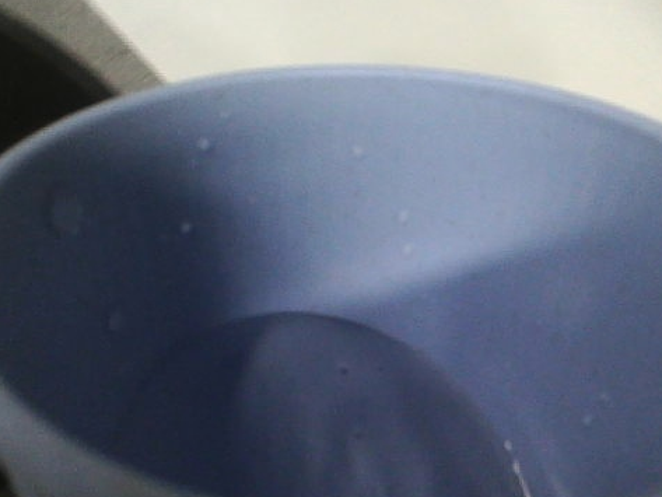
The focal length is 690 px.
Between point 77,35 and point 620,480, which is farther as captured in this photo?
point 77,35

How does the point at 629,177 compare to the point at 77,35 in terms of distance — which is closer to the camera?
the point at 629,177

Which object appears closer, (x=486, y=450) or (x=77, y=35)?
(x=486, y=450)

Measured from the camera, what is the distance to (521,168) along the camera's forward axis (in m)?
0.095

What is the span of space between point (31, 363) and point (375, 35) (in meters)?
0.307

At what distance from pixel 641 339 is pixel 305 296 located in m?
0.050

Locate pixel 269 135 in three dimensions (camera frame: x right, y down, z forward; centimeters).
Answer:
(-0.9, -1.6, 9.6)

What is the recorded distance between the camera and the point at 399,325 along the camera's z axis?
4.33 inches

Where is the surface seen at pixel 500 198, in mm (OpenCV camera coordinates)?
(24, -7, 98)

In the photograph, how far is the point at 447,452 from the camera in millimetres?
99

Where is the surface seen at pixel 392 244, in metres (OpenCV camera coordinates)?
(0.009, -0.001, 0.106)

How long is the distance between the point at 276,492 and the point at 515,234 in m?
0.049

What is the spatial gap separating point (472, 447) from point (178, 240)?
0.170ft

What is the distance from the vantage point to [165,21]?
0.420 m

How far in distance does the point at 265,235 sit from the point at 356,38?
0.280 m

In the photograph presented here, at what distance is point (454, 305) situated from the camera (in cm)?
10.6

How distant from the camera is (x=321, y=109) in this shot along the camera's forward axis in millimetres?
96

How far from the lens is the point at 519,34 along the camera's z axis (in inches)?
12.40

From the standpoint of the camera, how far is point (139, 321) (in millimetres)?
96

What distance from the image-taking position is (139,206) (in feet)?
0.301

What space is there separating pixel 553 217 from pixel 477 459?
0.120ft
